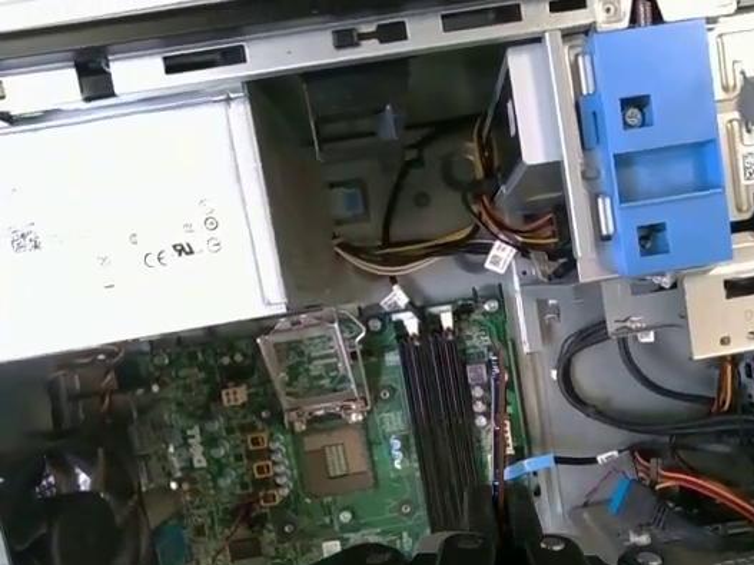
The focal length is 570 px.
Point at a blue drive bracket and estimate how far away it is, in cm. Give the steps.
Pixel: (650, 129)
Edges: (638, 29), (667, 271)
Apparent size = √((667 - 638)² + (271 - 29)²) = 244 px
Actual size ≈ 8.1 cm
Depth = focal length · actual size / apparent size = 570 · 8.1 / 244 = 18.9 cm
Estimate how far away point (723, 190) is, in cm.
19.4
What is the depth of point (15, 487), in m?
0.217
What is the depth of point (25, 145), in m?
0.194
